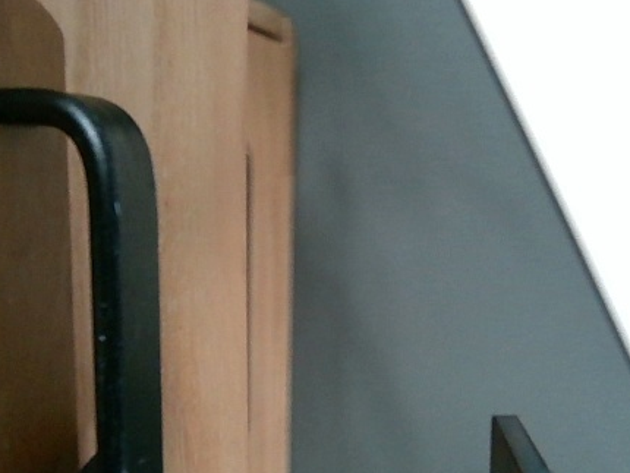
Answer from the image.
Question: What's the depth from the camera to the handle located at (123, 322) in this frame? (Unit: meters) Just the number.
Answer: 0.108

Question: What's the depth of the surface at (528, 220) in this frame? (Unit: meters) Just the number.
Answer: 0.341

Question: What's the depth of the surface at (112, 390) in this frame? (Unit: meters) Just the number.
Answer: 0.107

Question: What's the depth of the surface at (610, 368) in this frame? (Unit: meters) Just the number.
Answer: 0.332

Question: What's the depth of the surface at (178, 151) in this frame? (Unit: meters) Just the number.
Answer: 0.179

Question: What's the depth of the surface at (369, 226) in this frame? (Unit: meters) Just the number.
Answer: 0.381

